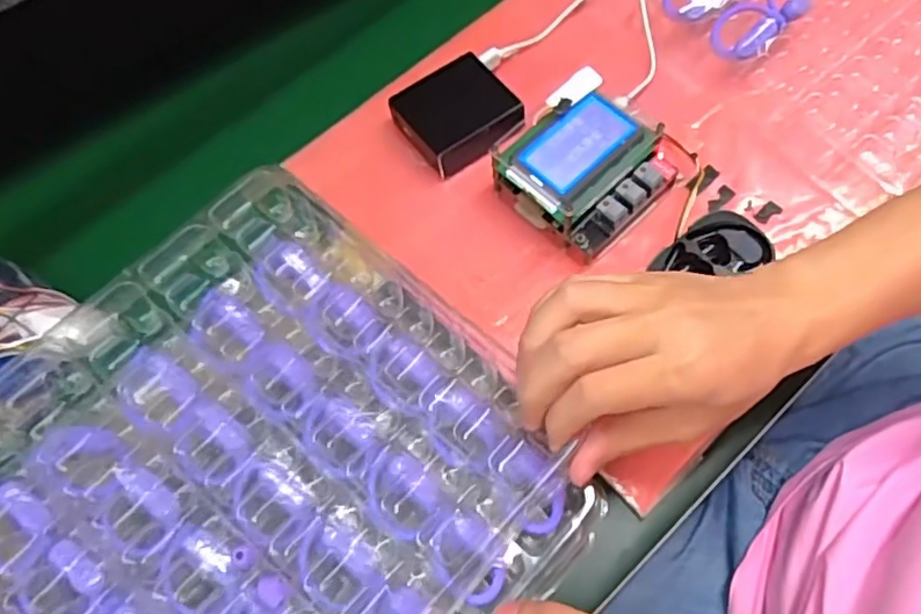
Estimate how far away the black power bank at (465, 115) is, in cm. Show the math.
Opposite edges: (415, 148), (497, 77)
Actual size ≈ 7.8 cm
Apparent size = sqrt((497 - 415)^2 + (148 - 77)^2) = 108 px
Focal length ≈ 700 px
Depth = focal length * actual size / apparent size = 700 * 7.8 / 108 = 50.6 cm
